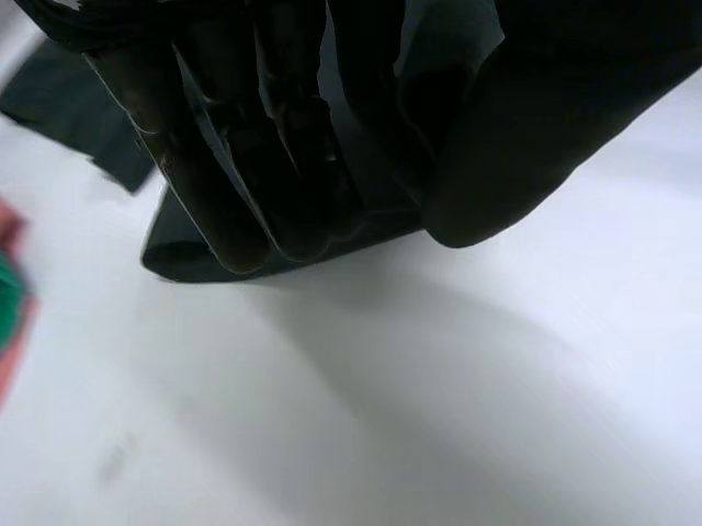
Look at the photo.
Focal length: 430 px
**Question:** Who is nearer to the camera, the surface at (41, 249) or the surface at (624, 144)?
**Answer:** surface at (624, 144)

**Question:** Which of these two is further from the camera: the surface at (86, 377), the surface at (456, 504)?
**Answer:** surface at (86, 377)

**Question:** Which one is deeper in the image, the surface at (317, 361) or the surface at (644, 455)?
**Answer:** surface at (317, 361)

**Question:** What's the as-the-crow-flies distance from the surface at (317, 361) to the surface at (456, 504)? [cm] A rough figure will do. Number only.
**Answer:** 9

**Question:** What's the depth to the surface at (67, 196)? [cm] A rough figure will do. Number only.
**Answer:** 32

